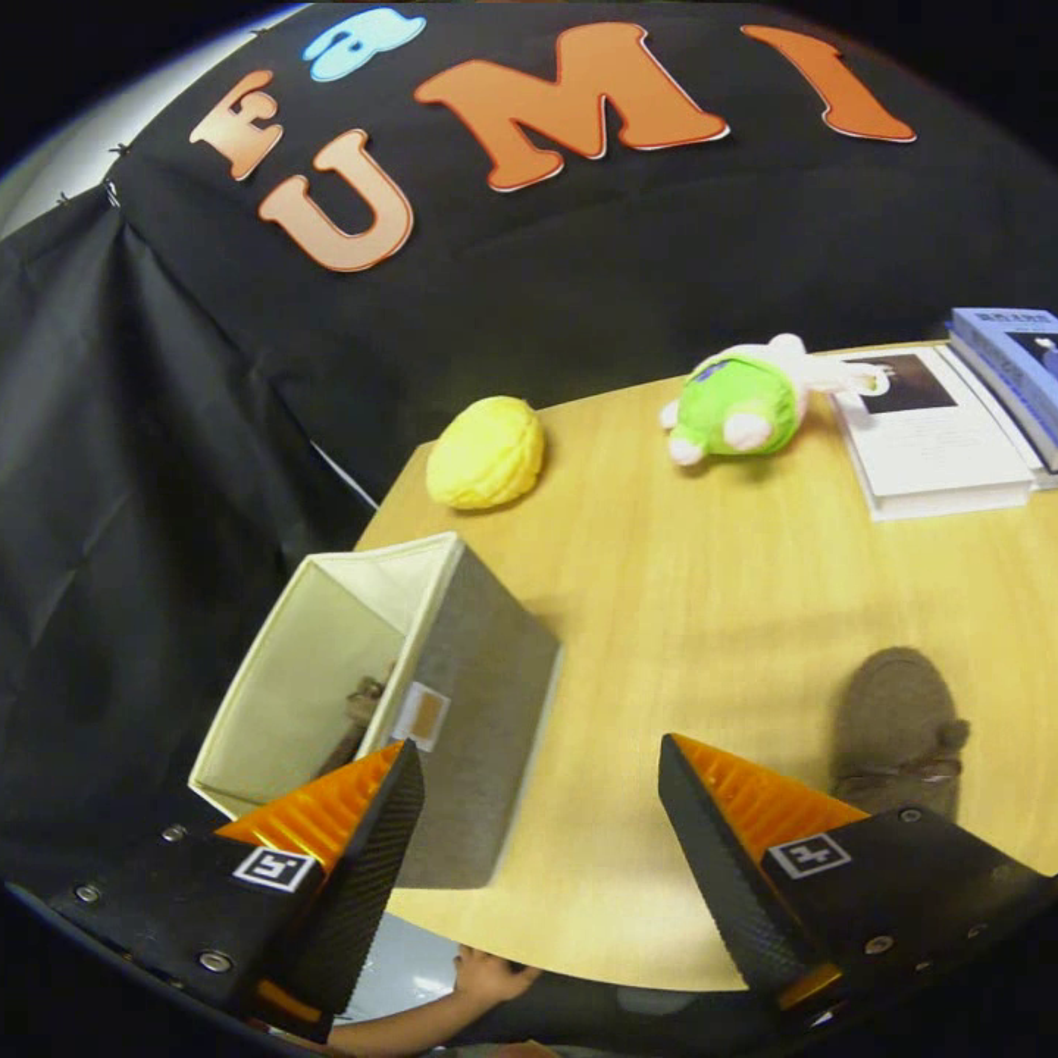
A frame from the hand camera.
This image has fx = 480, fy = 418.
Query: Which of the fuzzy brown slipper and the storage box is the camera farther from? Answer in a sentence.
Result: It's the storage box.
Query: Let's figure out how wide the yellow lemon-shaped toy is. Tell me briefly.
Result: Around 0.144m, I'd say.
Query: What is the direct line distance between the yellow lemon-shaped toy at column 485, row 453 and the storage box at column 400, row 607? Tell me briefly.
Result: Approximately 0.262m.
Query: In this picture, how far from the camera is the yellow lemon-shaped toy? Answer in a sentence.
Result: The depth is 0.574m.
